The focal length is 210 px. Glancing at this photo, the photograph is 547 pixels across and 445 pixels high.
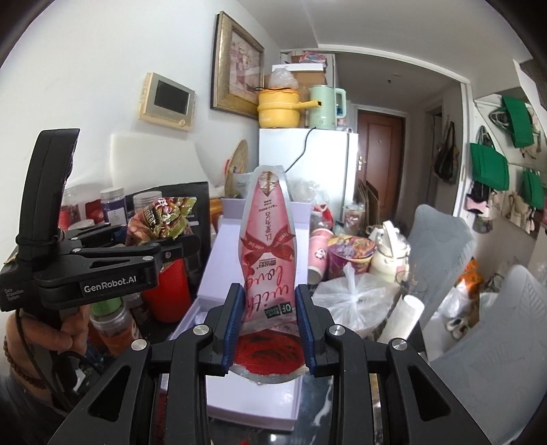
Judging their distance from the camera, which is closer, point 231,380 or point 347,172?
point 231,380

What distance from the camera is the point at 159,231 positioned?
0.157 meters

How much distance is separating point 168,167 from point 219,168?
31.9 centimetres

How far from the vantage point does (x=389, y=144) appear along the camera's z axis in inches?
121.55

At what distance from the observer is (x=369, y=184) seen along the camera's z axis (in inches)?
60.05

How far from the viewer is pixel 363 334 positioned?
0.313 meters

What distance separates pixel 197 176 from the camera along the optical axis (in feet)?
2.367

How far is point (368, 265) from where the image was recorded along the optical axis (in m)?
0.514

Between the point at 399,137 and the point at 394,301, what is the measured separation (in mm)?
3825

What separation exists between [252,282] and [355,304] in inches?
11.30

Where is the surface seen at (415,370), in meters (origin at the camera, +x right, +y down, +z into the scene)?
(0.054, 0.050, 0.051)

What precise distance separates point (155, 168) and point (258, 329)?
1.977ft

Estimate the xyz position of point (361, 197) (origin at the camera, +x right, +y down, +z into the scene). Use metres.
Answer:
(0.494, -0.193, 1.034)

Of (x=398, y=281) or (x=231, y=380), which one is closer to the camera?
(x=231, y=380)

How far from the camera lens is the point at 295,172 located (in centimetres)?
102.9

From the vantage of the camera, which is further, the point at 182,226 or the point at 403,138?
the point at 403,138

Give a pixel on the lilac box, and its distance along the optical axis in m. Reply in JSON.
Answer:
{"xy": [253, 404], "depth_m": 0.249}

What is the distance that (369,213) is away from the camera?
1067 millimetres

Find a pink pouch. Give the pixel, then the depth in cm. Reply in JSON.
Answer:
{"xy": [267, 246], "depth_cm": 13.4}
